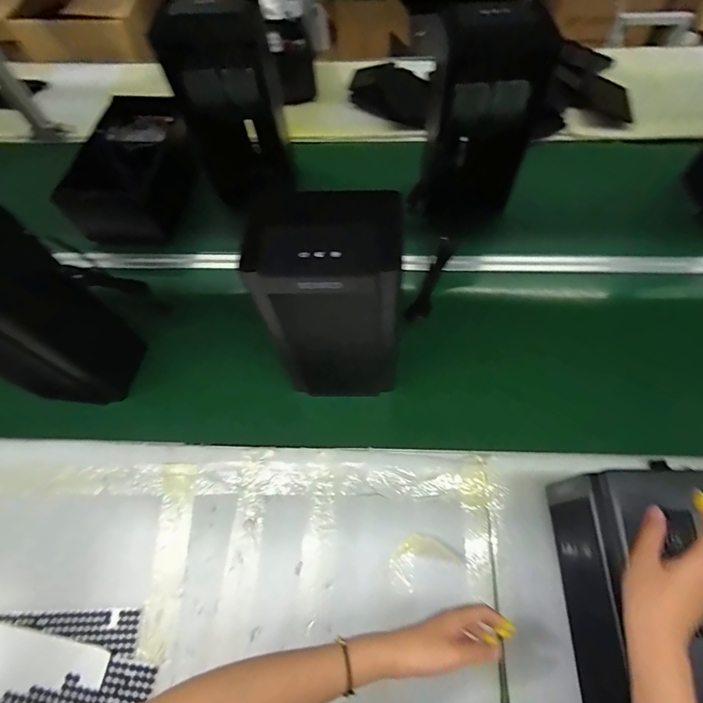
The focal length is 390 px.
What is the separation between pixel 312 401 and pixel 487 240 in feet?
1.88

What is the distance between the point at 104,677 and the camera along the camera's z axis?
55.3cm

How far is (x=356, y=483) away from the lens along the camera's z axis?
650mm

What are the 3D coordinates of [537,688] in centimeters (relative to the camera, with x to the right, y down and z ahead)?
(25.6, 46.4, 50.9)

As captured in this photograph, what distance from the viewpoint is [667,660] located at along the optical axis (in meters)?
0.32

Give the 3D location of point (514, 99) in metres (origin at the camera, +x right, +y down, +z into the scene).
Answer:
(0.302, -0.463, 0.728)

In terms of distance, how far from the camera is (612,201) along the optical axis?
0.93 metres

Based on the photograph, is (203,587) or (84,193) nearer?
(203,587)

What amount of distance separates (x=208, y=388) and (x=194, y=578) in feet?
1.33

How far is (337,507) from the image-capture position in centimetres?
63.9

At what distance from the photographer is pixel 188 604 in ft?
1.95

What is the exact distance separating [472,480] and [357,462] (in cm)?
19.4

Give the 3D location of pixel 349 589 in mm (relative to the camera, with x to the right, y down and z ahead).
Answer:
(-2, 366, 588)

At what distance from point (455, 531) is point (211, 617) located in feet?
1.29

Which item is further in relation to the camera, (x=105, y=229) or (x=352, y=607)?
(x=105, y=229)

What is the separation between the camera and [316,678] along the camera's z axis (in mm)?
356

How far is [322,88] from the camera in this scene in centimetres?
120.1

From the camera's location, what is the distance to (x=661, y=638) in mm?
328

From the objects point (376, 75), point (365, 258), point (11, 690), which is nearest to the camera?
point (365, 258)

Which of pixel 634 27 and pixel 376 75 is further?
pixel 634 27

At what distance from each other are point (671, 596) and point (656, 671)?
6.4 centimetres

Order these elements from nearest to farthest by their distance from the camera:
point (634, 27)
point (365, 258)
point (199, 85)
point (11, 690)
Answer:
point (365, 258), point (11, 690), point (199, 85), point (634, 27)

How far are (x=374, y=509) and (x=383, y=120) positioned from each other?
1037 millimetres
